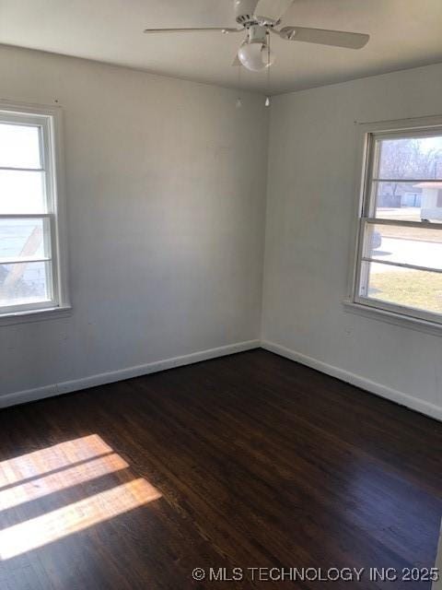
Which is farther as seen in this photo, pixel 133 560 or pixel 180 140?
pixel 180 140

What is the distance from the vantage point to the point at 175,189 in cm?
421

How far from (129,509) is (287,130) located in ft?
11.6

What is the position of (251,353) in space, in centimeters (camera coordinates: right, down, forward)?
(32, 61, 498)

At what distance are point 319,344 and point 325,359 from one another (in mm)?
149

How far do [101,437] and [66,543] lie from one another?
1.00 metres

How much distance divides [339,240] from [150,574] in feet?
9.98

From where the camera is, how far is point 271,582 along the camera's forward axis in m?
2.09

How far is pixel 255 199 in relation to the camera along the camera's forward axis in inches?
189

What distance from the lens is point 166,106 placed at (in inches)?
158

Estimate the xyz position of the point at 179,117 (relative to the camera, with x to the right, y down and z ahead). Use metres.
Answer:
(-0.36, -1.52, 4.11)

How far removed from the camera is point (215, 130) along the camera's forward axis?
4.37m

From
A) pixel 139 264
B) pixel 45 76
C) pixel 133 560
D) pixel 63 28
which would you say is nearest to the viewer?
pixel 133 560

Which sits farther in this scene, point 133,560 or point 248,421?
point 248,421

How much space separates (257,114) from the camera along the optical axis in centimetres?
462

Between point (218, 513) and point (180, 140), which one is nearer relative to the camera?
point (218, 513)

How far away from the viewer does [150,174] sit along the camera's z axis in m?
4.04

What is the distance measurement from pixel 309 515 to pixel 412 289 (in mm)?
2030

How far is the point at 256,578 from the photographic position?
2.11m

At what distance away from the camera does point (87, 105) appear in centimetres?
363

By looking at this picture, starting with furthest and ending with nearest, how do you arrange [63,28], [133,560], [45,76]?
[45,76], [63,28], [133,560]

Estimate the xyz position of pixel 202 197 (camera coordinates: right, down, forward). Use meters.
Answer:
(-0.17, -0.89, 4.40)

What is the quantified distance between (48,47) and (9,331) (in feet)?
6.60
